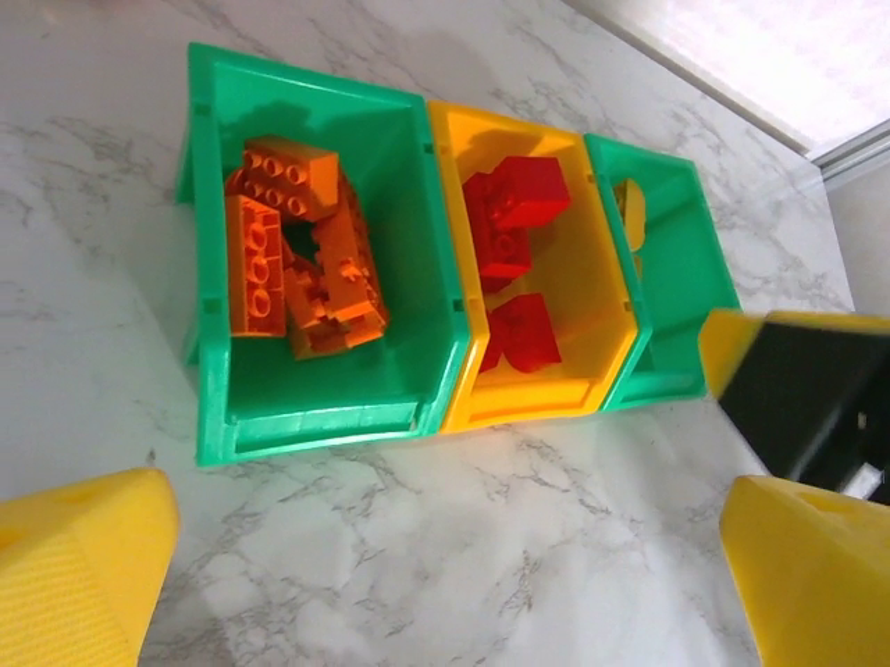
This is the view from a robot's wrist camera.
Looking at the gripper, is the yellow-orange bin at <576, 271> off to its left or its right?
Right
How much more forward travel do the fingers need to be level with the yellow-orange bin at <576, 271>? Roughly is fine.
Approximately 26 cm
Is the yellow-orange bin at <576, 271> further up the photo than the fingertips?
Yes
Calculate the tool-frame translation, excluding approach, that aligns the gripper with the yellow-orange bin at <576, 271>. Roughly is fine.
8 cm to the right, 7 cm down
